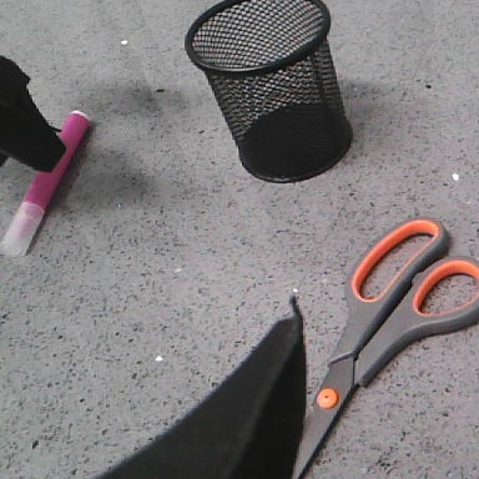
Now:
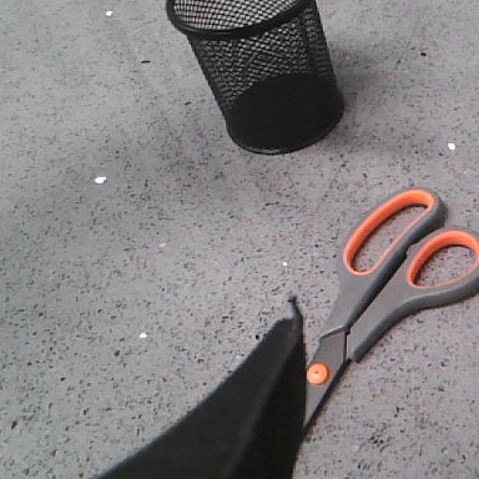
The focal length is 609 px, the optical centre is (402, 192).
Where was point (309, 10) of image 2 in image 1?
[322, 49]
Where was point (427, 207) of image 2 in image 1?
[432, 236]
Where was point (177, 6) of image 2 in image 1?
[196, 43]
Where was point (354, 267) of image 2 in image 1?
[362, 294]
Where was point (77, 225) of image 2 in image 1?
[95, 249]
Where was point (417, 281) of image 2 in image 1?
[422, 308]
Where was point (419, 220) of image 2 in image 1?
[425, 249]
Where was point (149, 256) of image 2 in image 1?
[164, 281]
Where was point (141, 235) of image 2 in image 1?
[157, 260]
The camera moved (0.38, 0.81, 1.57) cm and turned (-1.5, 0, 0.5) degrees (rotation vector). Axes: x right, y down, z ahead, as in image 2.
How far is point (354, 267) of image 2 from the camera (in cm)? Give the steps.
In image 1: (362, 294)
Lens distortion: small
Without the rotation = (362, 294) rotated by (1.5, 0, -0.5) degrees = (363, 278)
Parallax in y = 278 - 267 = 11 px
Pixels from centre = 278 - 192 = 86 px
Depth = (focal length * move down - pixels from centre * move ahead) / parallax = (609 * 0.81 - 86 * 1.57) / 11 = (493.29 - 135.02) / 11 = 358.27 / 11 = 32.6 cm
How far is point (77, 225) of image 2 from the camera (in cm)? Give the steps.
In image 1: (95, 249)
Lens distortion: small
Without the rotation = (95, 249) rotated by (1.5, 0, -0.5) degrees = (96, 236)
Parallax in x = 96 - 77 = 19 px
Pixels from centre = 96 - 402 = -306 px
Depth = (focal length * move right - pixels from centre * move ahead) / parallax = (609 * 0.38 - (-306) * 1.57) / 19 = (231.42 - (-480.42)) / 19 = 711.84 / 19 = 37.5 cm
